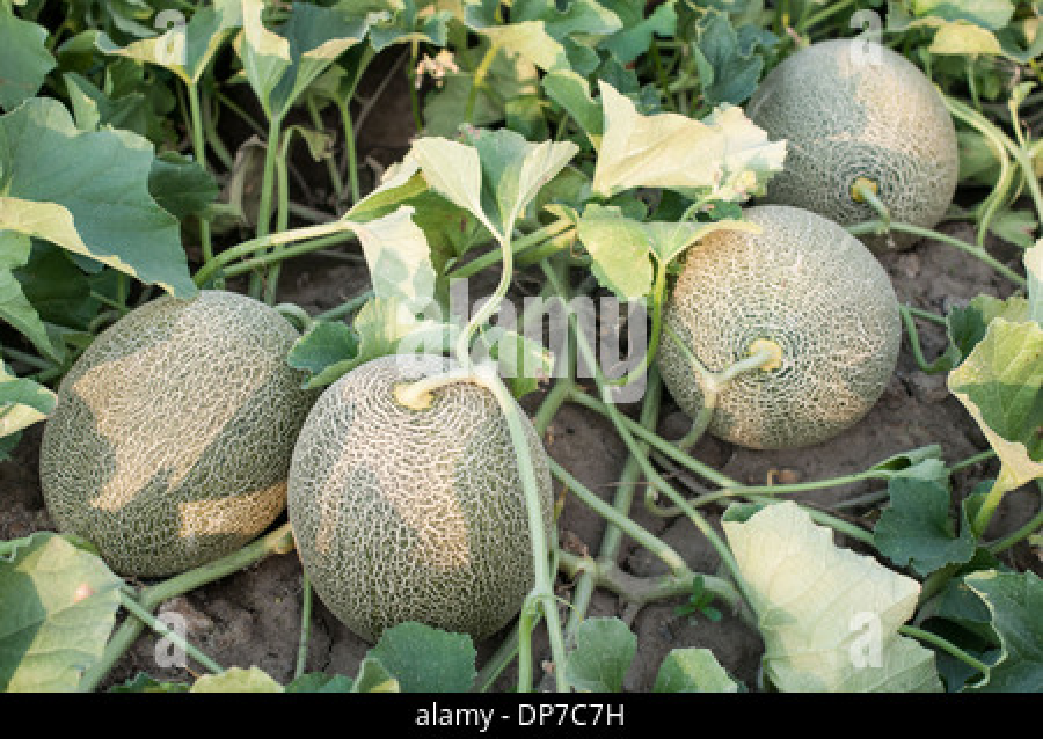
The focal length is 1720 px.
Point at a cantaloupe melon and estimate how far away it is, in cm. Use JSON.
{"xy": [174, 432], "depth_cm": 103.0}
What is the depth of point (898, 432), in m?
1.23
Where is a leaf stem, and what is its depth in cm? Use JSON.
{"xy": [184, 587], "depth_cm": 106.1}
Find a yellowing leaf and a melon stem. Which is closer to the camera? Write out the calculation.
Yellowing leaf: pixel (826, 608), depth ≈ 94.3 cm
Melon stem: pixel (721, 381), depth ≈ 111.5 cm
Depths: 94.3 < 111.5
Answer: yellowing leaf
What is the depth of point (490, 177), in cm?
108.2
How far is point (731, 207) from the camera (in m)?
1.12
